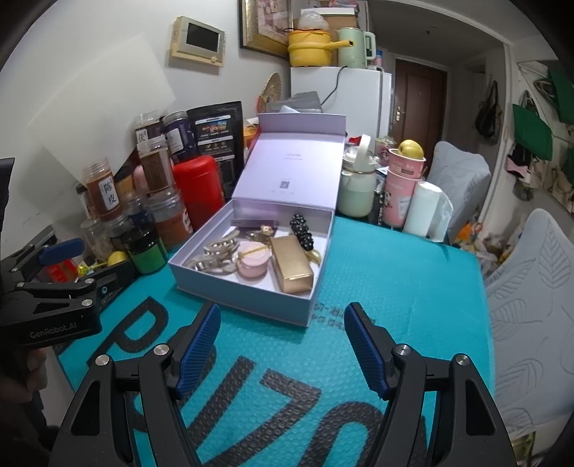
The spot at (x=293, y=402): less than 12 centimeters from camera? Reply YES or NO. NO
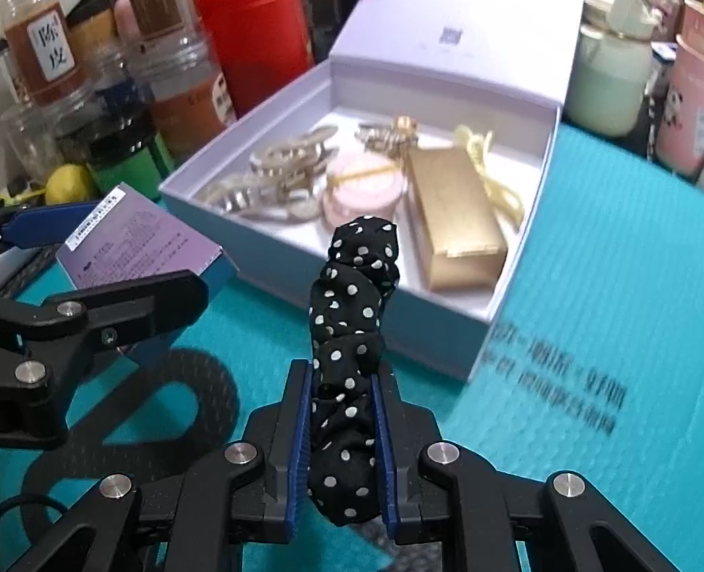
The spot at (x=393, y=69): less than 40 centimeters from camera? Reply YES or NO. YES
